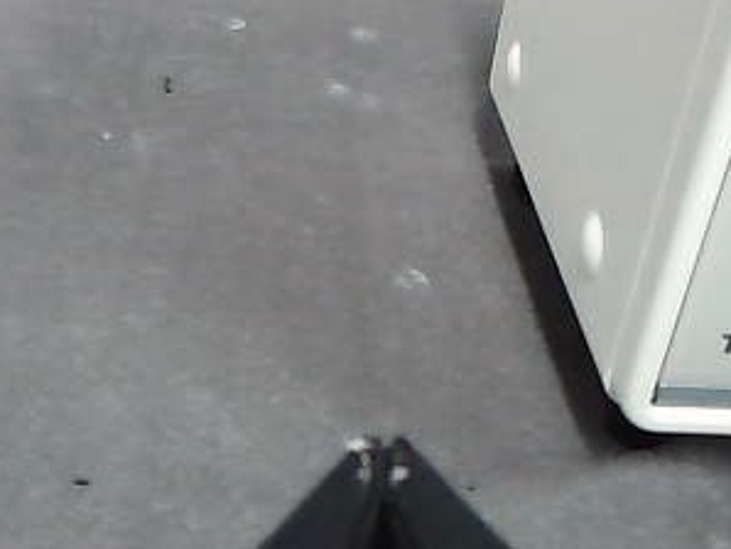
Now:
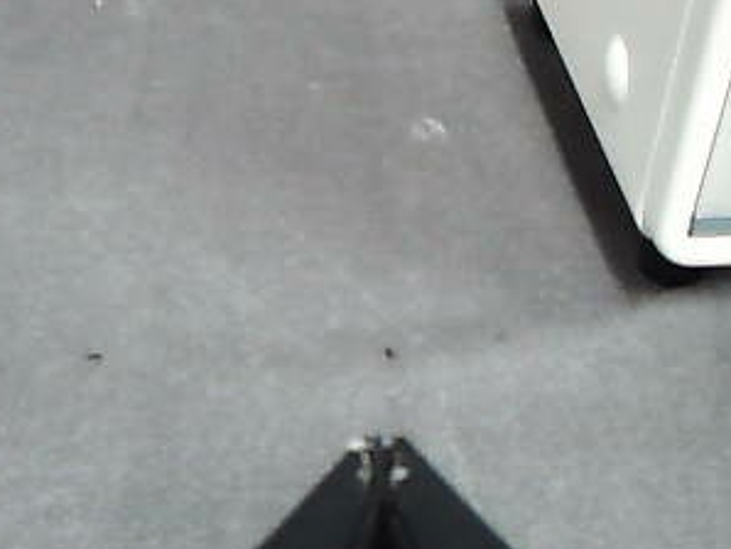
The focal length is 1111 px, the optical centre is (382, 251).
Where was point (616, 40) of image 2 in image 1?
[593, 216]
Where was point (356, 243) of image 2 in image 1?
[339, 386]
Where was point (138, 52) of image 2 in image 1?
[142, 186]
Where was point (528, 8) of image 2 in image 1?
[510, 170]
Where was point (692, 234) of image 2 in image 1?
[656, 400]
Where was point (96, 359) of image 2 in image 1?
[83, 484]
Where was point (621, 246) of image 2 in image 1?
[588, 406]
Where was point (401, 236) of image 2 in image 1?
[381, 382]
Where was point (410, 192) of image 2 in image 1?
[393, 339]
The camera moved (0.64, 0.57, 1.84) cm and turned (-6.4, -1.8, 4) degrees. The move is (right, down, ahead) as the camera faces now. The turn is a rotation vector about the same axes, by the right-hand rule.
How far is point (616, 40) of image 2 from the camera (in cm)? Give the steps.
Match in image 1: (593, 216)
Lens distortion: small
With the camera's turn undone = (593, 216) rotated by (6.4, 1.8, -4) degrees = (624, 74)
Parallax in y = 74 - 40 = 34 px
Pixels from centre = 74 - 251 = -177 px
Depth = (focal length * move down - pixels from centre * move ahead) / parallax = (1111 * 0.57 - (-177) * 1.84) / 34 = (633.27 - (-325.68)) / 34 = 958.95 / 34 = 28.2 cm
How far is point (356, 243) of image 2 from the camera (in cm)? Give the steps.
Match in image 1: (339, 386)
Lens distortion: small
With the camera's turn undone = (339, 386) rotated by (6.4, 1.8, -4) degrees = (379, 263)
Parallax in x = 379 - 356 = 23 px
Pixels from centre = 379 - 382 = -3 px
Depth = (focal length * move right - pixels from centre * move ahead) / parallax = (1111 * 0.64 - (-3) * 1.84) / 23 = (711.04 - (-5.52)) / 23 = 716.56 / 23 = 31.2 cm
